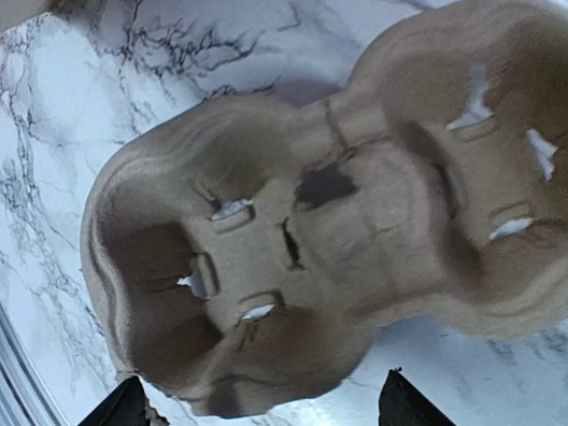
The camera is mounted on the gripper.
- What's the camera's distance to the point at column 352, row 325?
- roughly 4.1 inches
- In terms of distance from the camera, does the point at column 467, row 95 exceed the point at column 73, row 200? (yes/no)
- no
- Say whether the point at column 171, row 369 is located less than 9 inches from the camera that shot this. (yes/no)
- yes
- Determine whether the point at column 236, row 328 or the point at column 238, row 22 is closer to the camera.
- the point at column 236, row 328
